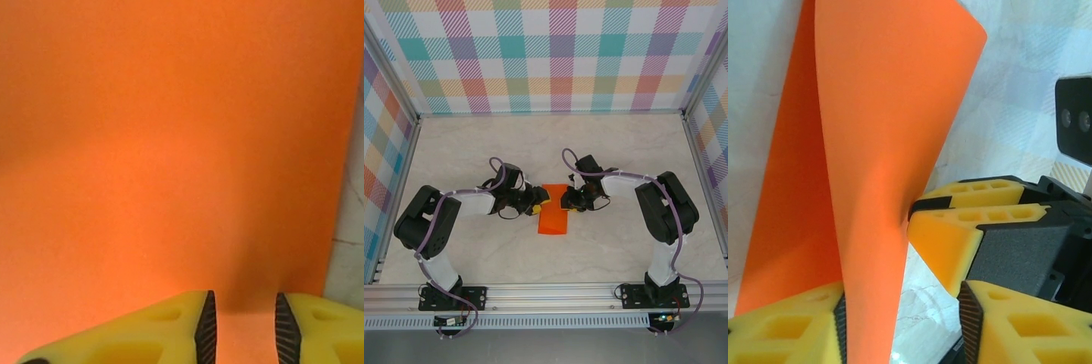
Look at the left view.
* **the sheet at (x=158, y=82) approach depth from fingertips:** 1.4 centimetres
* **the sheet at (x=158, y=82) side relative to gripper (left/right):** left
